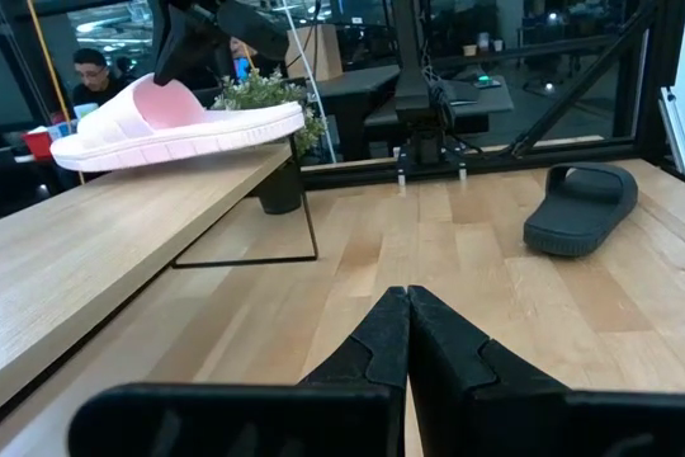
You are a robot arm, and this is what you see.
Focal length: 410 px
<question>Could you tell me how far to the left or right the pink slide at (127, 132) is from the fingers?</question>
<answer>Probably 9.4 in left.</answer>
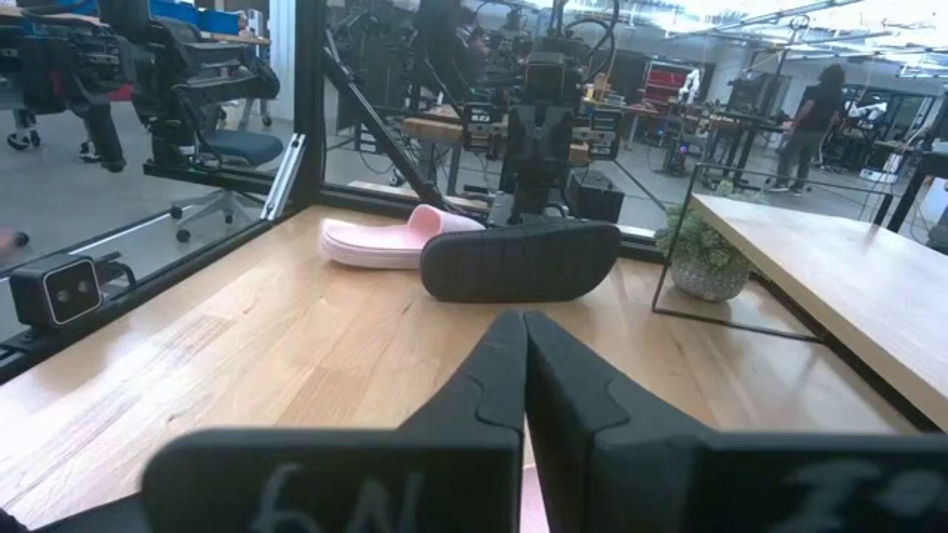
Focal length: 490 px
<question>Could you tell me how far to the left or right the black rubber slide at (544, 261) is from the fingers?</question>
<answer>Probably 2.6 in right.</answer>
